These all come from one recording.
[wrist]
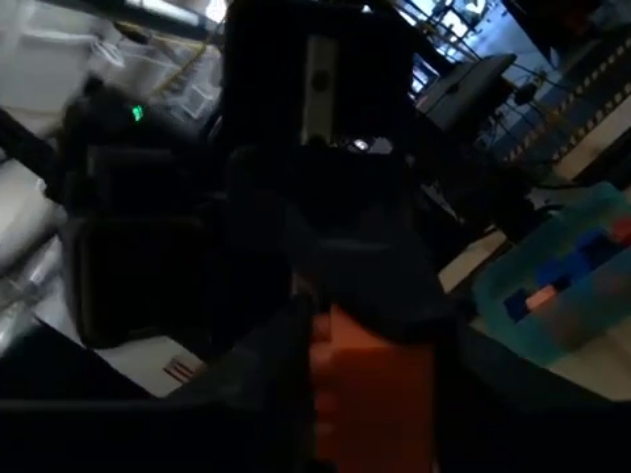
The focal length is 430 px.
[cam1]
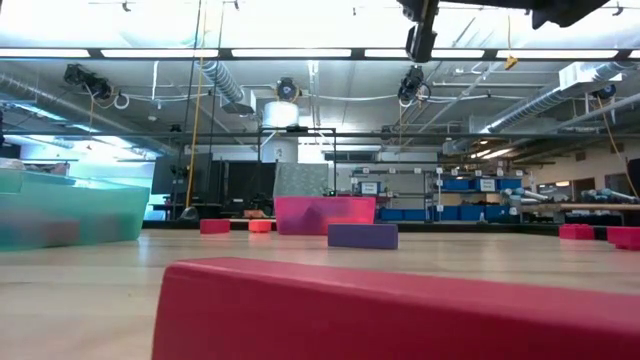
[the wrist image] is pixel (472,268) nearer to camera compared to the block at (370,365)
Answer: No.
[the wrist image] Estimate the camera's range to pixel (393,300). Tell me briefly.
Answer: Looks like 9.0 centimeters.
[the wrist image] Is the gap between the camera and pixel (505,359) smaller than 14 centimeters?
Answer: Yes.
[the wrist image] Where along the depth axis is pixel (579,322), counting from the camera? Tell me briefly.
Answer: About 40.8 centimeters.
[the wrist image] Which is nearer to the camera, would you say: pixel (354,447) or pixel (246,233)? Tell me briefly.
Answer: pixel (354,447)
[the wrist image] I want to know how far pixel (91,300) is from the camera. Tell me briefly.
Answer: Estimated at 15.2 centimeters.
